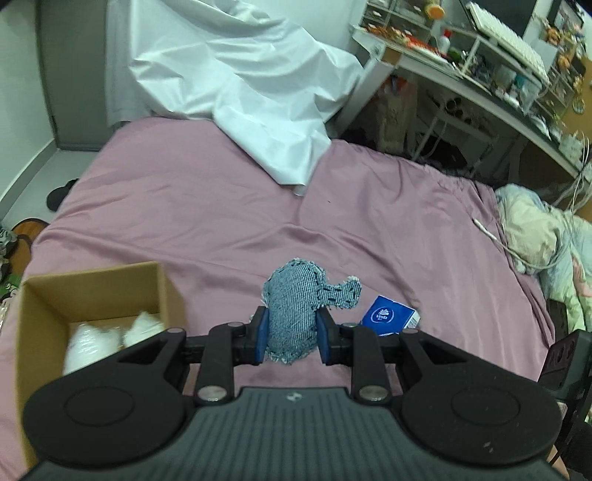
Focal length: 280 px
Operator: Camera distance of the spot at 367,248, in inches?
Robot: 15 in
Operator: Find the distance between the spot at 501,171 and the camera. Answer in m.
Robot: 1.04 m
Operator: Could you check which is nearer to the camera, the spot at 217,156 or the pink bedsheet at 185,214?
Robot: the pink bedsheet at 185,214
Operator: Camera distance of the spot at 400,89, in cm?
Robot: 73 cm
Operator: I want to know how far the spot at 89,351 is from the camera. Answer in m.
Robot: 0.20 m
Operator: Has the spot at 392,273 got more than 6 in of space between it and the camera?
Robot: yes
